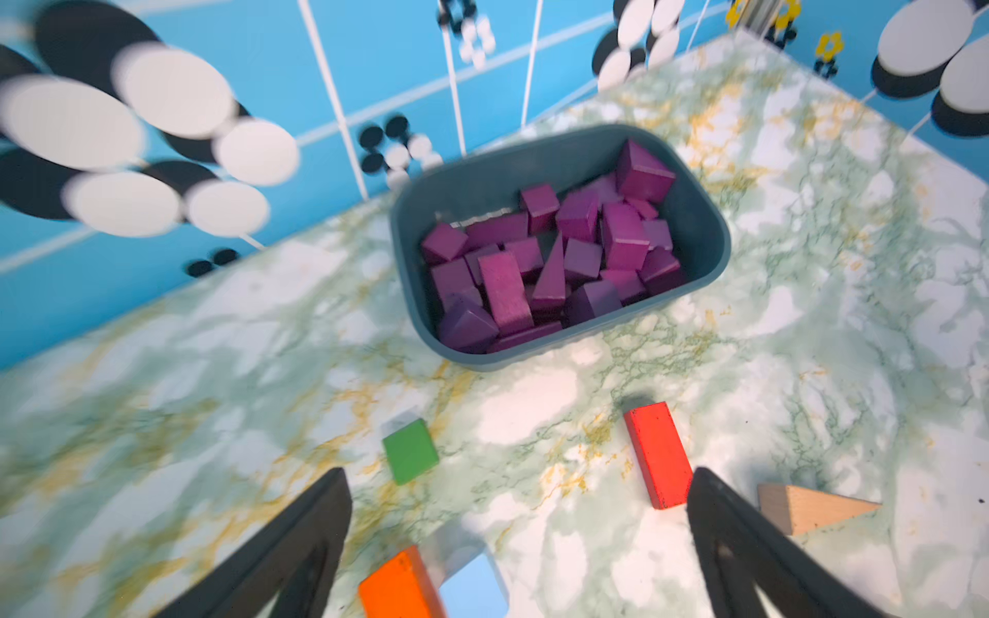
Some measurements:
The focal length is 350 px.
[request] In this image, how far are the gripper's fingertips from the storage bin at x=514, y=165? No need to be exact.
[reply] 26 cm from the fingertips.
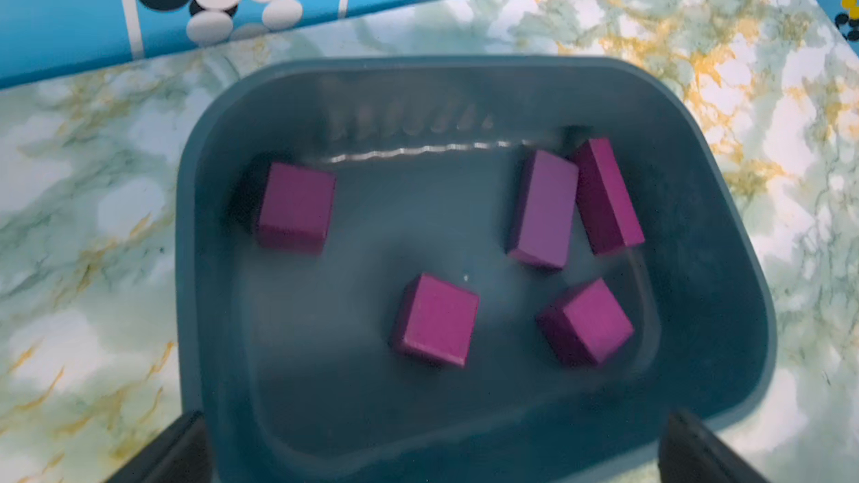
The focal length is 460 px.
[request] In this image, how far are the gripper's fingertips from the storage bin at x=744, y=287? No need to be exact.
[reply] 20 cm from the fingertips.
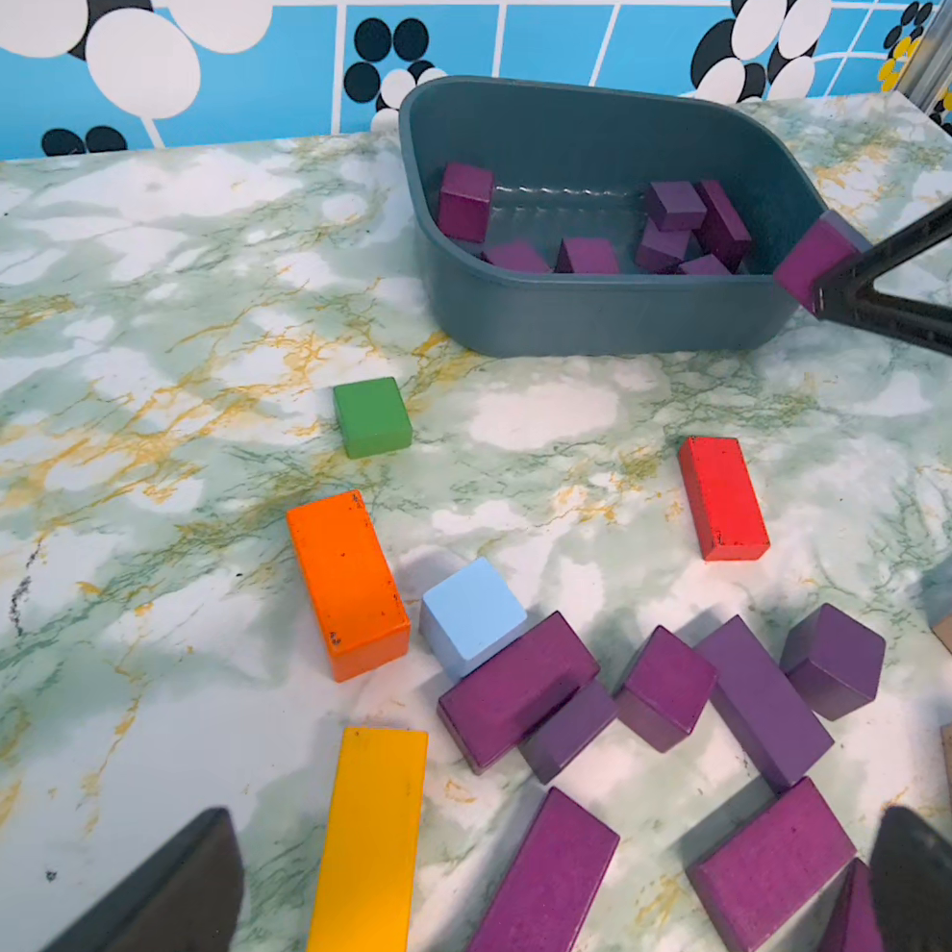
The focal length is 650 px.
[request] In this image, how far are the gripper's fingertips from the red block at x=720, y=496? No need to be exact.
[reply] 24 cm from the fingertips.
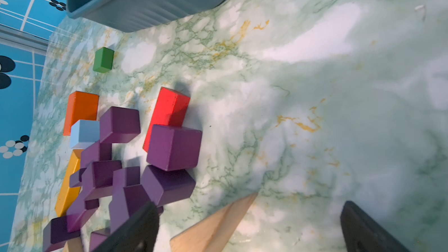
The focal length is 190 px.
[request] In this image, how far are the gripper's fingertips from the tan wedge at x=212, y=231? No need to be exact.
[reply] 3 cm from the fingertips.
